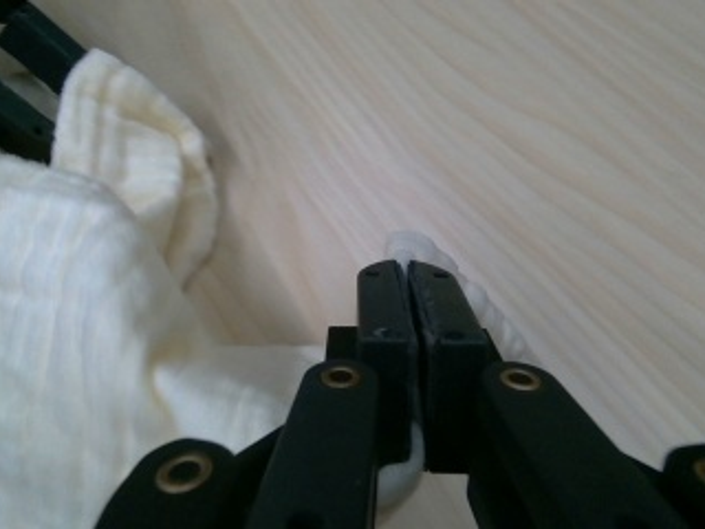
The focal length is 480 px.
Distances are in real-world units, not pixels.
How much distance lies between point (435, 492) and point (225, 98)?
0.170 meters

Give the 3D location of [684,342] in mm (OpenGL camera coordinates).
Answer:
(106, -25, -152)

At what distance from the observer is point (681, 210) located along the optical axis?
174 millimetres

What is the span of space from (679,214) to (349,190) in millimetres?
121

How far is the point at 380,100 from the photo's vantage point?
20.0 cm

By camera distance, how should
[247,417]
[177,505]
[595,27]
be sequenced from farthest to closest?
[595,27], [247,417], [177,505]

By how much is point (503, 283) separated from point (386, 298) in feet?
0.276

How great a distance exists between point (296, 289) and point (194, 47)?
5.21 inches

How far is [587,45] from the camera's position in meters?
0.212

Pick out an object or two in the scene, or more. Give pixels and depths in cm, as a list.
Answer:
- cloth (53, 364): 10.8 cm

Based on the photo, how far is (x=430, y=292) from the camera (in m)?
0.091

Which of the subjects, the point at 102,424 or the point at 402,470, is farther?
the point at 102,424

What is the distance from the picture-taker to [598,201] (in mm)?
176

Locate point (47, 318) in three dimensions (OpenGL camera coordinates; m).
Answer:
(-0.069, -0.012, -0.108)

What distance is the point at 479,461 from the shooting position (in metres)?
0.071

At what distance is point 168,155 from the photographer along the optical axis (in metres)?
0.163

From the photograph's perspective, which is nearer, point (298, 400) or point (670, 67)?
point (298, 400)

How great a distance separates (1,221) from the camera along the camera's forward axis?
0.111 m
